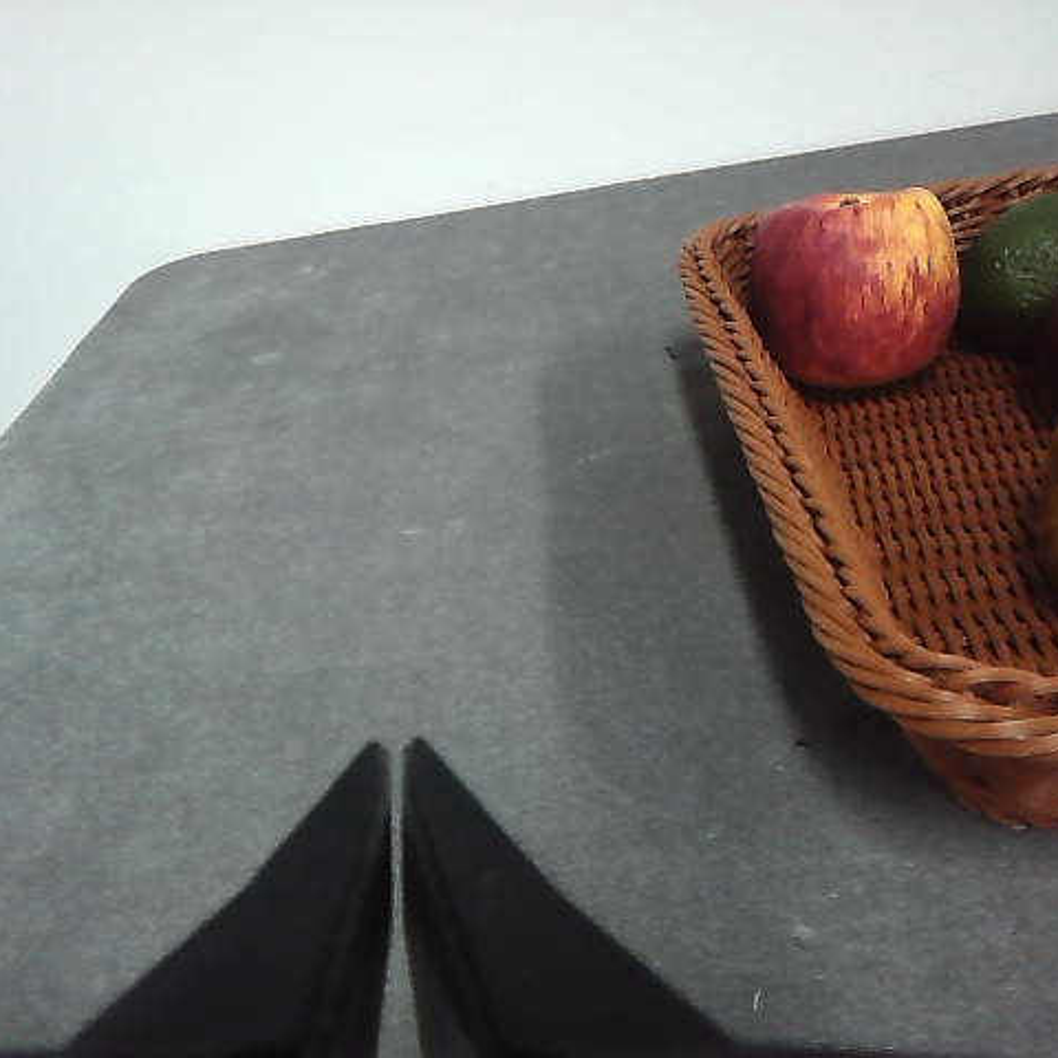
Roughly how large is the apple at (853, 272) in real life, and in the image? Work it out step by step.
True span ≈ 6.6 cm
Opposite edges: (848, 194), (862, 384)
Span in pixels = √((862 − 848)² + (384 − 194)²) = 191 px
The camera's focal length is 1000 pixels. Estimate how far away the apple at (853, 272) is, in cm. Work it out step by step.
Distance from the camera = focal length × true span ÷ span in pixels = 1000 × 6.6 ÷ 191 = 34.6 cm
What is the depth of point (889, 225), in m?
0.34
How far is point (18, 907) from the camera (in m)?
0.27
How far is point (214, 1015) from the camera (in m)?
0.07
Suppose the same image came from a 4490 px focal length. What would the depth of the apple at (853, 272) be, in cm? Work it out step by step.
Distance from the camera = focal length × true span ÷ span in pixels = 4490 × 6.6 ÷ 191 = 155.2 cm
